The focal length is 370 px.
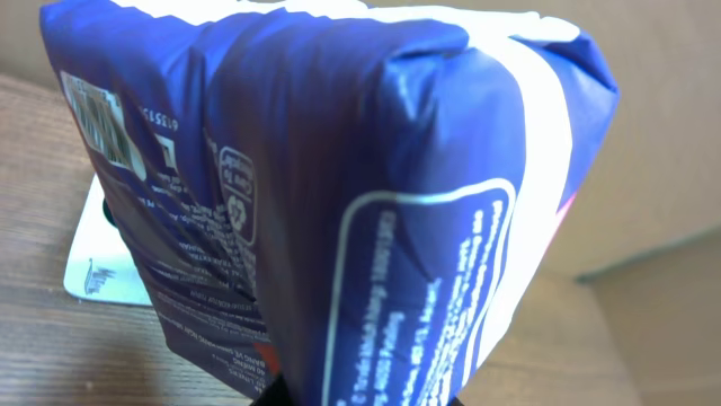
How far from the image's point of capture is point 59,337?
0.720 ft

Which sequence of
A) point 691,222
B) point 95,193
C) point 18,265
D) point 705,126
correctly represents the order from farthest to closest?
point 691,222, point 705,126, point 95,193, point 18,265

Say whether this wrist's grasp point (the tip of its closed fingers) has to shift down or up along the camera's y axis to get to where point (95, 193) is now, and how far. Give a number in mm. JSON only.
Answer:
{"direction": "up", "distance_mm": 41}

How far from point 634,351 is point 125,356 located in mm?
765

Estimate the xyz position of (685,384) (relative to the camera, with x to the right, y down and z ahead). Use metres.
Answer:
(0.526, 0.292, 0.582)

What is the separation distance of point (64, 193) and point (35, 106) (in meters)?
0.08

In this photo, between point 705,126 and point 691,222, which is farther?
point 691,222

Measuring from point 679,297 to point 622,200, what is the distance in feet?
0.83

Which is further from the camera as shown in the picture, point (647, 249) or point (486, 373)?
point (647, 249)

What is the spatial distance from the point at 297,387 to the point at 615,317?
79.3 centimetres

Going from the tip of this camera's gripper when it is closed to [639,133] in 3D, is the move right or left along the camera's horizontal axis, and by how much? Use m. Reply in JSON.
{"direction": "right", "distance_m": 0.317}

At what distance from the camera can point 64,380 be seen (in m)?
0.21

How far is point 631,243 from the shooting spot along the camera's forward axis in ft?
1.93

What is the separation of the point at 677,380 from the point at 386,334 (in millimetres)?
784

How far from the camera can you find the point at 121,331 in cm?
23.9

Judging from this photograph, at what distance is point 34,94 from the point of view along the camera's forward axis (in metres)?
0.28

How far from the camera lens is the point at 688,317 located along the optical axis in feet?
1.94

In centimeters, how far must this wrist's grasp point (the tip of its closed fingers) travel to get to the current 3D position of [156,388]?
20.9

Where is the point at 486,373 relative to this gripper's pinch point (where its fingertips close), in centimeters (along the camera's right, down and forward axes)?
(14.7, 16.1, 31.9)

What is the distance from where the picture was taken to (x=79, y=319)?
229 millimetres

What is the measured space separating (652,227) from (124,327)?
0.68 meters

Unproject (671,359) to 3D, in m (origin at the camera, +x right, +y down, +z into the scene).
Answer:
(0.519, 0.260, 0.598)

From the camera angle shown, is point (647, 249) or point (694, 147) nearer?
point (694, 147)

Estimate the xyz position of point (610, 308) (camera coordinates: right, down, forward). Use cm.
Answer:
(46.9, 19.8, 67.2)

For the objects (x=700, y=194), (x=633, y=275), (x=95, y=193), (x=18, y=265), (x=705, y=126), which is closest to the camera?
(x=18, y=265)

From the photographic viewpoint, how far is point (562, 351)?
528 mm

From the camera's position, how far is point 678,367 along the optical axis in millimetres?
591
